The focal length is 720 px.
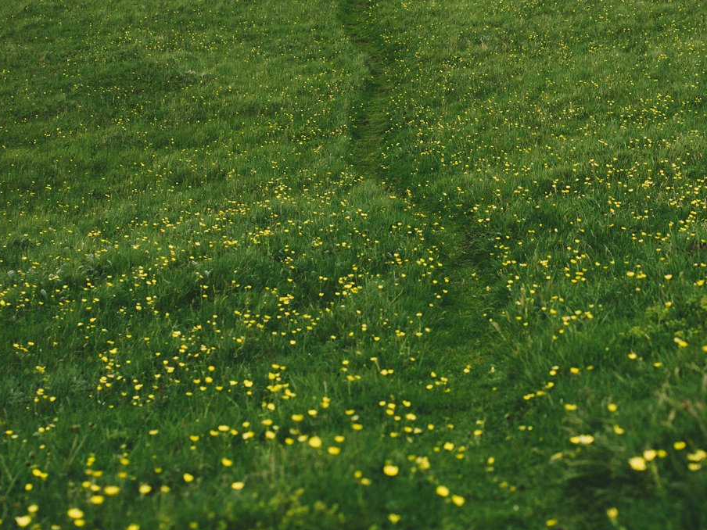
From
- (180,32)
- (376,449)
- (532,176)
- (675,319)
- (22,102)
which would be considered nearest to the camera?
(376,449)

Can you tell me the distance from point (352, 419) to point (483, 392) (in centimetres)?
120

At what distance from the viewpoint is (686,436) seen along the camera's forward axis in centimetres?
427

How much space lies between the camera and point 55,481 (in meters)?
5.55

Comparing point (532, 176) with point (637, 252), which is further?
point (532, 176)

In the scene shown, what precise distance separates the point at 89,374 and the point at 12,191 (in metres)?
8.77

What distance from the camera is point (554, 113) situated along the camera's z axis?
14.3 meters

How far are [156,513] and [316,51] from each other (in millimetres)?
17774

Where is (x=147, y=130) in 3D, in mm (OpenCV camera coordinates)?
(-4435, -3002, 17332)

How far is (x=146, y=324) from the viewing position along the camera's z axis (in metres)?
8.88

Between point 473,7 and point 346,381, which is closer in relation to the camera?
point 346,381

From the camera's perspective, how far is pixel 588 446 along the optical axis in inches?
181

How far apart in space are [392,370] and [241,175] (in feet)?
27.5

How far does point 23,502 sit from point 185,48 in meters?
18.3

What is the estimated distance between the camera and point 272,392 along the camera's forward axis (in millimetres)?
6674

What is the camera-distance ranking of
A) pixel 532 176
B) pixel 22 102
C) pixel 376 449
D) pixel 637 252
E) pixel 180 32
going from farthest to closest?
1. pixel 180 32
2. pixel 22 102
3. pixel 532 176
4. pixel 637 252
5. pixel 376 449

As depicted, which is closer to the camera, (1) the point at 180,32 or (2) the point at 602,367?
(2) the point at 602,367

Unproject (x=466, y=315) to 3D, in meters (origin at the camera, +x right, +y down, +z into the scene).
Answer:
(1.31, 0.58, 8.02)

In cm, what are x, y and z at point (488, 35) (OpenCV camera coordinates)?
(384, -640, 1972)

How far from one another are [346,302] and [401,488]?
13.0 feet

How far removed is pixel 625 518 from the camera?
3971mm

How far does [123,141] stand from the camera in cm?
1700

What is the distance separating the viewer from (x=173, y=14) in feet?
80.1
